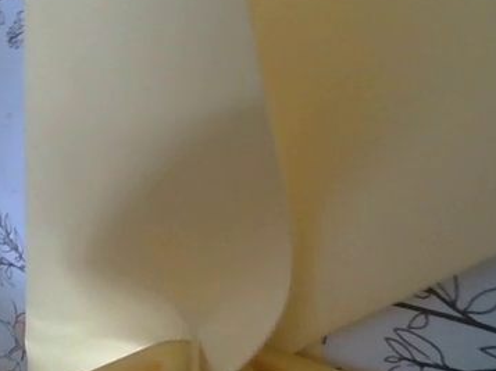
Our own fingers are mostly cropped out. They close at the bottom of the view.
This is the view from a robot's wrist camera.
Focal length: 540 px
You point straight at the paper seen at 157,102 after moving 0.008 m to the left and 0.044 m up.
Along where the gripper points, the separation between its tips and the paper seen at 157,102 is 0.011 m.
